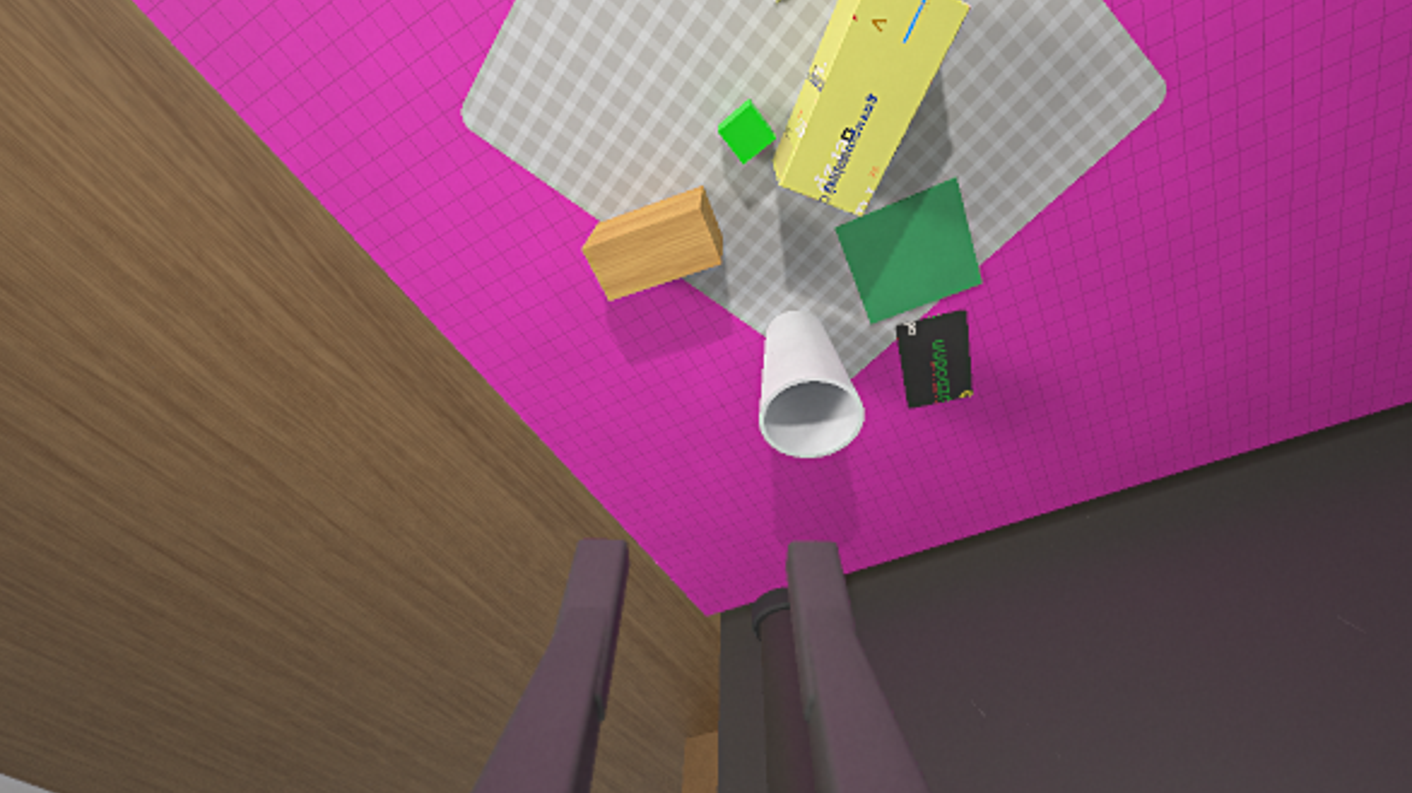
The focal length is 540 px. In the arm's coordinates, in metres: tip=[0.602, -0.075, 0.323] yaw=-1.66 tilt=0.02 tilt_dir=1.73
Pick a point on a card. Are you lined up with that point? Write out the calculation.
Card: at (936, 357)
Where the gripper would land: (724, 170)
Gap right in the image ≈ 0.172 m
Gap up in the image ≈ -0.143 m
Image right, in the arm's axes = (cos(yaw), sin(yaw)) = (cos(-1.66), sin(-1.66)) = (-0.089, -0.996)
Image up, in the arm's axes = (-sin(yaw), cos(yaw)) = (0.996, -0.089)
Move = gap right * image right + gap up * image up = 0.172 * (-0.089, -0.996) + (-0.143) * (0.996, -0.089) = (-0.158, -0.159) m
Target = tip + move = (0.602, -0.075) + (-0.158, -0.159) = (0.444, -0.234) m
Distance to move = sqrt((-0.158)^2 + (-0.159)^2) = 0.224 m
Lined up (within 0.02 m)? 0.224 >= 0.02, so no
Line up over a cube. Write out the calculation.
Cube: at (745, 131)
Where the gripper would land: (724, 170)
Gap right in the image ≈ 0.012 m
Gap up in the image ≈ 0.029 m
Image right, in the arm's axes = (cos(yaw), sin(yaw)) = (cos(-1.66), sin(-1.66)) = (-0.089, -0.996)
Image up, in the arm's axes = (-sin(yaw), cos(yaw)) = (0.996, -0.089)
Move = gap right * image right + gap up * image up = 0.012 * (-0.089, -0.996) + 0.029 * (0.996, -0.089) = (0.028, -0.015) m
Target = tip + move = (0.602, -0.075) + (0.028, -0.015) = (0.630, -0.090) m
Distance to move = sqrt(0.028^2 + (-0.015)^2) = 0.032 m
Lined up already (within 0.02 m)? 0.032 >= 0.02, so no
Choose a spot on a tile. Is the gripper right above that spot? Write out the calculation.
Tile: at (912, 251)
Where the gripper would land: (724, 170)
Gap right in the image ≈ 0.134 m
Gap up in the image ≈ -0.052 m
Image right, in the arm's axes = (cos(yaw), sin(yaw)) = (cos(-1.66), sin(-1.66)) = (-0.089, -0.996)
Image up, in the arm's axes = (-sin(yaw), cos(yaw)) = (0.996, -0.089)
Move = gap right * image right + gap up * image up = 0.134 * (-0.089, -0.996) + (-0.052) * (0.996, -0.089) = (-0.064, -0.129) m
Target = tip + move = (0.602, -0.075) + (-0.064, -0.129) = (0.538, -0.204) m
Distance to move = sqrt((-0.064)^2 + (-0.129)^2) = 0.144 m
Lined up (within 0.02 m)? 0.144 >= 0.02, so no
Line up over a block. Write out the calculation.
Block: at (656, 244)
Where the gripper would land: (724, 170)
Gap right in the image ≈ -0.040 m
Gap up in the image ≈ -0.035 m
Image right, in the arm's axes = (cos(yaw), sin(yaw)) = (cos(-1.66), sin(-1.66)) = (-0.089, -0.996)
Image up, in the arm's axes = (-sin(yaw), cos(yaw)) = (0.996, -0.089)
Move = gap right * image right + gap up * image up = -0.040 * (-0.089, -0.996) + (-0.035) * (0.996, -0.089) = (-0.031, 0.043) m
Target = tip + move = (0.602, -0.075) + (-0.031, 0.043) = (0.571, -0.032) m
Distance to move = sqrt((-0.031)^2 + 0.043^2) = 0.053 m
Lined up already (within 0.02 m)? 0.053 >= 0.02, so no
